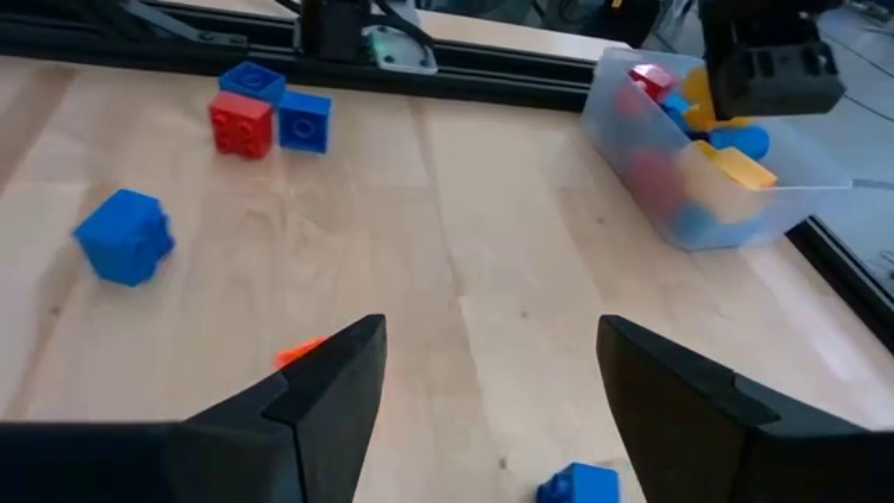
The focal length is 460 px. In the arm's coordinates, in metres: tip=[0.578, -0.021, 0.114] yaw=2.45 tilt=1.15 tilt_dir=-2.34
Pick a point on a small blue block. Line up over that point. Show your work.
Small blue block: pixel (749, 139)
Spot straight below the gripper: (430, 488)
Error right in the picture ≈ 0.231 m
Error up in the picture ≈ 0.242 m
Picture right, in the arm's axes = (cos(yaw), sin(yaw)) = (cos(2.45), sin(2.45)) = (-0.770, 0.638)
Picture up, in the arm's axes = (-sin(yaw), cos(yaw)) = (-0.638, -0.770)
Move = error right × picture right + error up × picture up = 0.231 × (-0.770, 0.638) + 0.242 × (-0.638, -0.770) = (-0.332, -0.039) m
Goal = tip + move = (0.578, -0.021) + (-0.332, -0.039) = (0.246, -0.060) m
Length of the move = √((-0.332)² + (-0.039)²) = 0.334 m
Lined up already (within 0.02 m)? 0.334 ≥ 0.02, so no
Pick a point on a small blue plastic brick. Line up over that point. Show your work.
Small blue plastic brick: pixel (122, 236)
Spot straight below the gripper: (430, 488)
Error right in the picture ≈ -0.146 m
Error up in the picture ≈ 0.081 m
Picture right, in the arm's axes = (cos(yaw), sin(yaw)) = (cos(2.45), sin(2.45)) = (-0.770, 0.638)
Picture up, in the arm's axes = (-sin(yaw), cos(yaw)) = (-0.638, -0.770)
Move = error right × picture right + error up × picture up = -0.146 × (-0.770, 0.638) + 0.081 × (-0.638, -0.770) = (0.061, -0.156) m
Goal = tip + move = (0.578, -0.021) + (0.061, -0.156) = (0.639, -0.177) m
Length of the move = √(0.061² + (-0.156)²) = 0.168 m
Lined up already (within 0.02 m)? 0.168 ≥ 0.02, so no
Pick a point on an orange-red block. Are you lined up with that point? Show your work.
Orange-red block: pixel (240, 113)
Spot straight below the gripper: (430, 488)
Error right in the picture ≈ -0.128 m
Error up in the picture ≈ 0.187 m
Picture right, in the arm's axes = (cos(yaw), sin(yaw)) = (cos(2.45), sin(2.45)) = (-0.770, 0.638)
Picture up, in the arm's axes = (-sin(yaw), cos(yaw)) = (-0.638, -0.770)
Move = error right × picture right + error up × picture up = -0.128 × (-0.770, 0.638) + 0.187 × (-0.638, -0.770) = (-0.021, -0.226) m
Goal = tip + move = (0.578, -0.021) + (-0.021, -0.226) = (0.557, -0.247) m
Length of the move = √((-0.021)² + (-0.226)²) = 0.227 m
Lined up (within 0.02 m)? 0.227 ≥ 0.02, so no
